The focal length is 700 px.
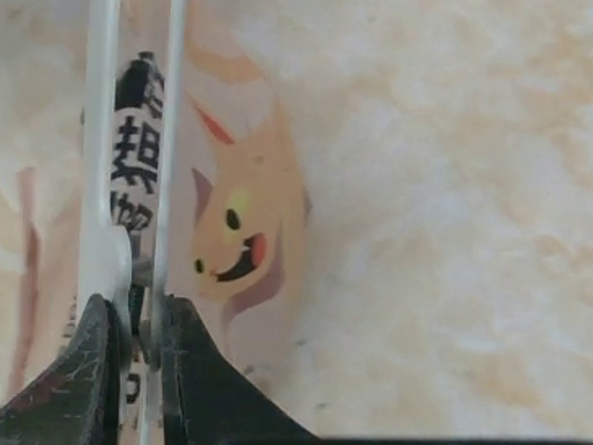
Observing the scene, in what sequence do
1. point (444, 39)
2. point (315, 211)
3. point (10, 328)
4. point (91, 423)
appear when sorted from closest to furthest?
point (91, 423), point (10, 328), point (315, 211), point (444, 39)

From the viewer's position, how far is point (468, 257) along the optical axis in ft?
1.506

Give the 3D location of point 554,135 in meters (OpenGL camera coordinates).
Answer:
(0.163, 0.056, -0.487)

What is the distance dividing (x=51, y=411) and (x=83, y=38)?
386mm

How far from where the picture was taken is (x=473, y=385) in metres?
0.446

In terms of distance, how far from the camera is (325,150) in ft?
1.475

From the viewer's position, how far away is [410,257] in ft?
1.478

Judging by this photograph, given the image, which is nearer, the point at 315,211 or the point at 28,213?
the point at 28,213

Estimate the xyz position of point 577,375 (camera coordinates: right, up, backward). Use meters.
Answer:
(0.167, -0.093, -0.462)

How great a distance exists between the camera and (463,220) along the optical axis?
46.3 centimetres

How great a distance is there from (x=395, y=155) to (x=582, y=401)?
18.6cm

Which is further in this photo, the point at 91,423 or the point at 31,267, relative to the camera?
the point at 31,267

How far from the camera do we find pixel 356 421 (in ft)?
1.398

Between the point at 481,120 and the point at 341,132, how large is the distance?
0.303ft

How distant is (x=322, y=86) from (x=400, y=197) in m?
0.085

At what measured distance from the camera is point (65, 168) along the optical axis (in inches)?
16.14

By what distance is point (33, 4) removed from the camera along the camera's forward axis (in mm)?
422

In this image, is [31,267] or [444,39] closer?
[31,267]

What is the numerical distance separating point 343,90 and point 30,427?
0.402 metres

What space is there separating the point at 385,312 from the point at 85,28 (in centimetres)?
25.6

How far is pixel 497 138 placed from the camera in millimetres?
478

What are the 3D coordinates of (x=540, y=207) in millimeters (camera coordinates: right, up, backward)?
(150, 10, -476)

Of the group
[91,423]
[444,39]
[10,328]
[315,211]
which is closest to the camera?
[91,423]
